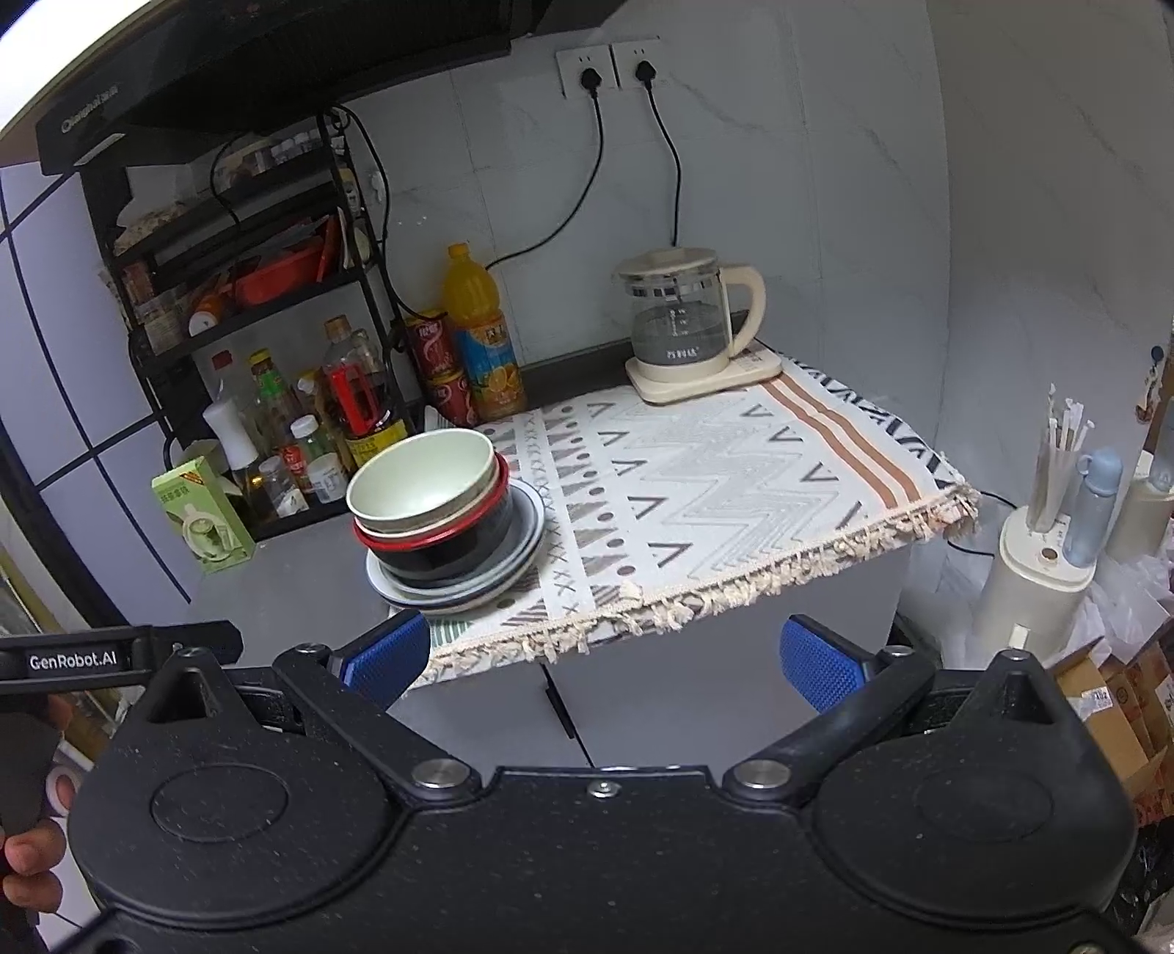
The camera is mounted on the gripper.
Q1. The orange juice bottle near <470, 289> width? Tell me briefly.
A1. Maybe 0.077 meters.

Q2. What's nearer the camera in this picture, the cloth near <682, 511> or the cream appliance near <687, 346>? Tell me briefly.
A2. Closer: the cloth

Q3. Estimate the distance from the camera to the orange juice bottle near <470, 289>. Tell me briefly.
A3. Approximately 0.736 meters.

